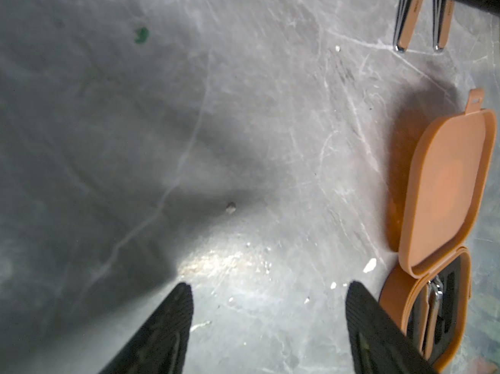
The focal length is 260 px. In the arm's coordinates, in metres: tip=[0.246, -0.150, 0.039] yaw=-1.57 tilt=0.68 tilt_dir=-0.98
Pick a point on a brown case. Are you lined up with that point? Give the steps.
Brown case: at (443, 189)
Going straight down, the gripper lands at: (240, 260)
Gap right in the image ≈ 0.151 m
Gap up in the image ≈ 0.014 m
Image right, in the arm's axes = (cos(yaw), sin(yaw)) = (cos(-1.57), sin(-1.57)) = (0.001, -1.000)
Image up, in the arm's axes = (-sin(yaw), cos(yaw)) = (1.000, 0.001)
Move = gap right × image right + gap up × image up = 0.151 × (0.001, -1.000) + 0.014 × (1.000, 0.001) = (0.014, -0.151) m
New position = tip + move = (0.246, -0.150) + (0.014, -0.151) = (0.260, -0.301) m
Length of the move = √(0.014² + (-0.151)²) = 0.152 m
Lined up (within 0.02 m)? 0.152 ≥ 0.02, so no
